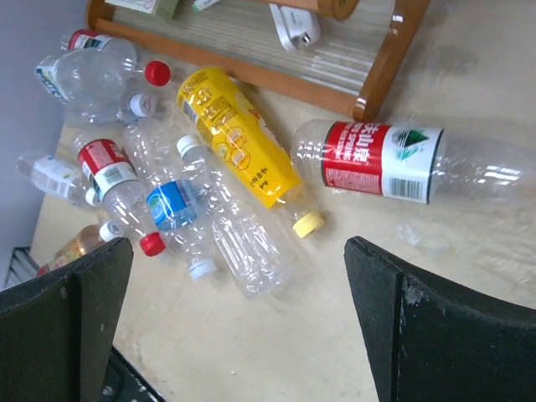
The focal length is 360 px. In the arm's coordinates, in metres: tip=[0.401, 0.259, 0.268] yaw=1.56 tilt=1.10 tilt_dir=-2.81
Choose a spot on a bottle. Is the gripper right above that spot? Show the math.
Bottle: at (420, 165)
Going straight down, the gripper lands at: (380, 243)
Error right in the image ≈ 0.048 m
Error up in the image ≈ 0.060 m
Image right, in the arm's axes = (cos(yaw), sin(yaw)) = (cos(1.56), sin(1.56)) = (0.011, 1.000)
Image up, in the arm's axes = (-sin(yaw), cos(yaw)) = (-1.000, 0.011)
Move = error right * image right + error up * image up = 0.048 * (0.011, 1.000) + 0.060 * (-1.000, 0.011) = (-0.059, 0.049) m
Target = tip + move = (0.401, 0.259) + (-0.059, 0.049) = (0.342, 0.308) m
Distance to move = sqrt((-0.059)^2 + 0.049^2) = 0.077 m
Lined up (within 0.02 m)? 0.077 >= 0.02, so no
